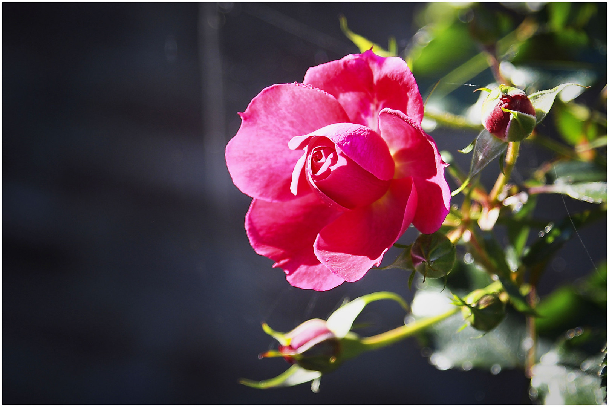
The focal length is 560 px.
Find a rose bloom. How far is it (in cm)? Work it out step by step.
Pixel: (337, 169)
Edges: (288, 281), (386, 58)
Apparent size = sqrt((386 - 288)**2 + (281 - 58)**2) = 244 px
Actual size ~ 6.7 cm
Depth = focal length * actual size / apparent size = 560 * 6.7 / 244 = 15.4 cm
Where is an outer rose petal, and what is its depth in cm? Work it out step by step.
Pixel: (418, 167)
Edges: (394, 110), (441, 225)
Apparent size = sqrt((441 - 394)**2 + (225 - 110)**2) = 124 px
Actual size ~ 3.2 cm
Depth = focal length * actual size / apparent size = 560 * 3.2 / 124 = 14.5 cm
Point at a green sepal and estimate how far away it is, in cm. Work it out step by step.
Pixel: (284, 378)
Edges: (239, 382), (321, 372)
Apparent size = sqrt((321 - 239)**2 + (382 - 372)**2) = 83 px
Actual size ~ 2.8 cm
Depth = focal length * actual size / apparent size = 560 * 2.8 / 83 = 18.9 cm
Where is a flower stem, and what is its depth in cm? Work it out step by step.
Pixel: (404, 331)
Edges: (364, 345), (458, 309)
Apparent size = sqrt((458 - 364)**2 + (345 - 309)**2) = 101 px
Actual size ~ 3.4 cm
Depth = focal length * actual size / apparent size = 560 * 3.4 / 101 = 18.9 cm
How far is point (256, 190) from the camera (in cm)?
16.0
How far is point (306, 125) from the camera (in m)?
0.156
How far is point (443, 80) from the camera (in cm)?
26.4
